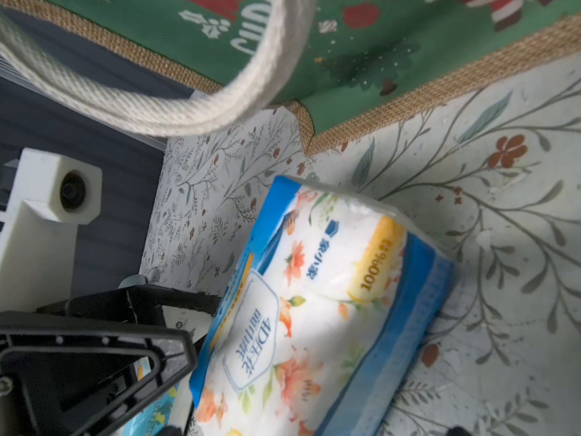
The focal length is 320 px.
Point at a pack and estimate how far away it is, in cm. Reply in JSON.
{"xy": [309, 329], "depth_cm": 11.9}
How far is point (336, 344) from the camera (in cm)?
11.6
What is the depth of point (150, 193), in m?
0.780
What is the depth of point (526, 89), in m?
0.145
